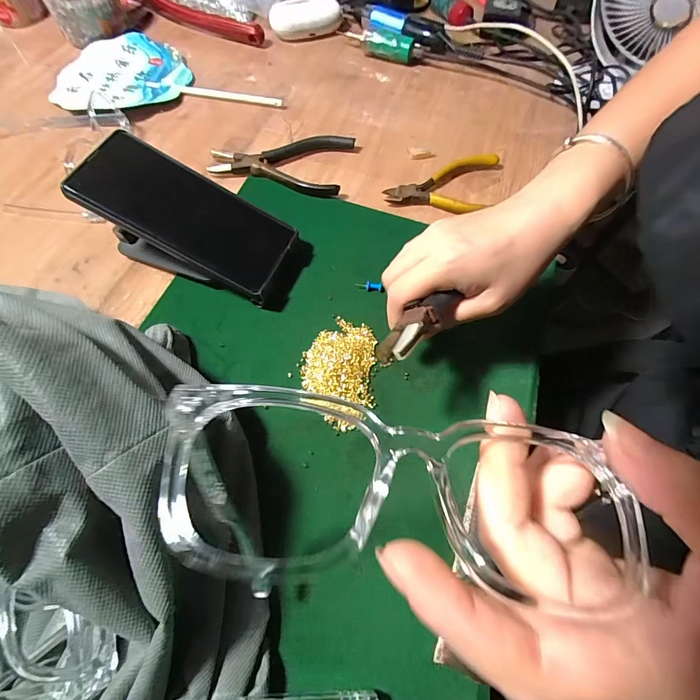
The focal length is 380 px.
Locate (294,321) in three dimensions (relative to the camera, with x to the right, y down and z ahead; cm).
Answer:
(-4.6, -2.4, 31.4)

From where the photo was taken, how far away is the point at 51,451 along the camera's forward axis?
17.7 cm

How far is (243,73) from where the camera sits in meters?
0.456

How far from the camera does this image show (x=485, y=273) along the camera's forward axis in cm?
21.8

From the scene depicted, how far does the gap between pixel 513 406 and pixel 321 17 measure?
0.572 metres

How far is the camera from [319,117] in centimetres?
42.4

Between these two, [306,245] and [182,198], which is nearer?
[182,198]

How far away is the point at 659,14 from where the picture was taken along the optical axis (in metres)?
0.377

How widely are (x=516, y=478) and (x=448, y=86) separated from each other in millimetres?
497

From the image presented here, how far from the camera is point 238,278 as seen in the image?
30.1cm

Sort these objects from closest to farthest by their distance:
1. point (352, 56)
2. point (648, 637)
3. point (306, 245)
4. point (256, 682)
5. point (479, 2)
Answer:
point (648, 637) < point (256, 682) < point (306, 245) < point (352, 56) < point (479, 2)

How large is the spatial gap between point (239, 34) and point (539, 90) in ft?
1.233

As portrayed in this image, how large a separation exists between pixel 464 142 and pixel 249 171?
0.766 feet

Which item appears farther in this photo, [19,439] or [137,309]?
[137,309]

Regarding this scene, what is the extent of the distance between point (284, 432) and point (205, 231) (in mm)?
172

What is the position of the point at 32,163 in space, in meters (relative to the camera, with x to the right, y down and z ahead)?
(-0.332, -0.195, 0.397)

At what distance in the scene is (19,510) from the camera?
0.533 feet

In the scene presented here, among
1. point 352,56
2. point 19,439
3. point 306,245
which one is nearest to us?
point 19,439

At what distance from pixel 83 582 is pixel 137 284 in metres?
0.239

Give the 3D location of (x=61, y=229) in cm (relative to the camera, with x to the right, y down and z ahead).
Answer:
(-26.9, -11.3, 35.4)

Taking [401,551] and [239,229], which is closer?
[401,551]

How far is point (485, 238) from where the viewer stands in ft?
0.711

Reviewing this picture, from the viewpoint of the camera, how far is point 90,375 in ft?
0.579
